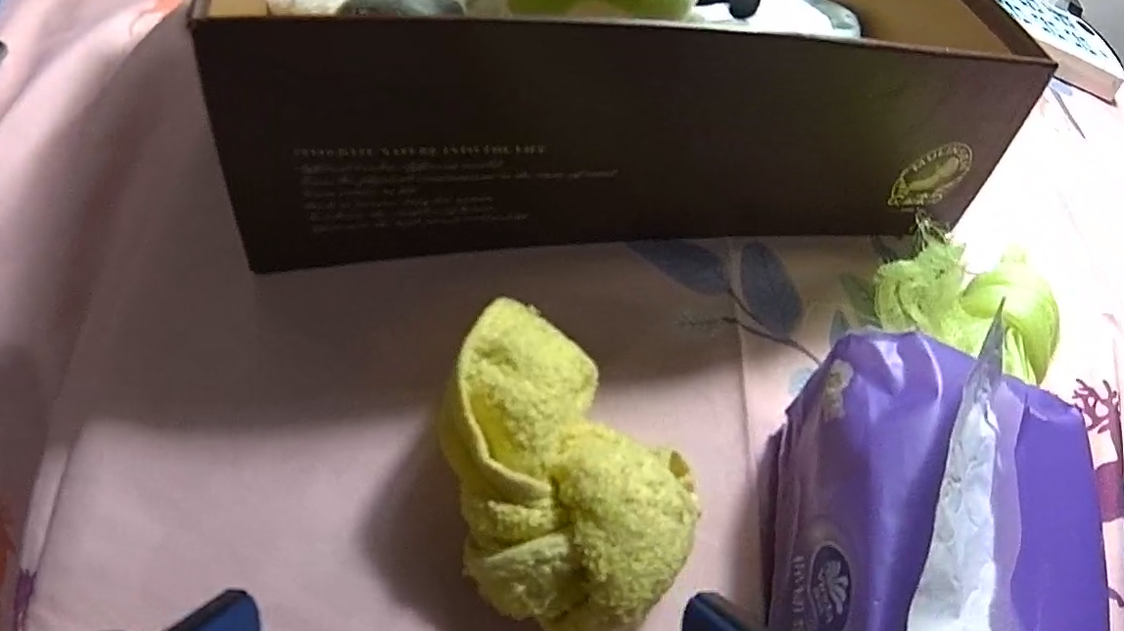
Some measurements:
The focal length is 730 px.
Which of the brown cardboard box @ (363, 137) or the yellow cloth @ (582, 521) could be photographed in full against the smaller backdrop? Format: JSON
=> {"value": "the yellow cloth"}
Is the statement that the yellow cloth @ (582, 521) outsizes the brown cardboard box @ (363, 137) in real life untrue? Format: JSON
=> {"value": "yes"}
